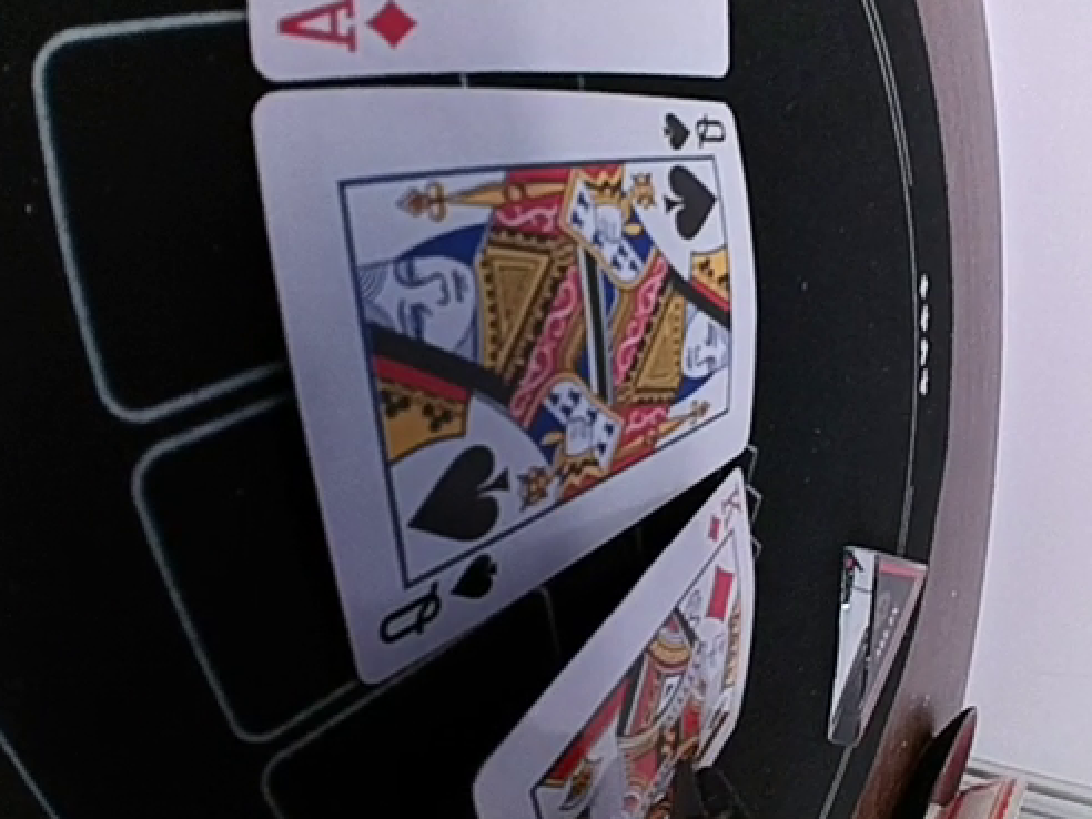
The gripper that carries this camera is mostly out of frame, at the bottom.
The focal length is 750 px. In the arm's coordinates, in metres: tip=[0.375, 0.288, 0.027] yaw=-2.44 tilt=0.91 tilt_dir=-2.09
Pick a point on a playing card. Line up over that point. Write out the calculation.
Playing card: at (516, 280)
Going straight down, the gripper lands at: (579, 793)
Error right in the image ≈ -0.002 m
Error up in the image ≈ 0.069 m
Image right, in the arm's axes = (cos(yaw), sin(yaw)) = (cos(-2.44), sin(-2.44)) = (-0.764, -0.645)
Image up, in the arm's axes = (-sin(yaw), cos(yaw)) = (0.645, -0.764)
Move = error right · image right + error up · image up = -0.002 · (-0.764, -0.645) + 0.069 · (0.645, -0.764) = (0.046, -0.051) m
New position = tip + move = (0.375, 0.288) + (0.046, -0.051) = (0.421, 0.237) m
Distance to move = √(0.046² + (-0.051)²) = 0.069 m
Lined up already (within 0.02 m)? 0.069 ≥ 0.02, so no
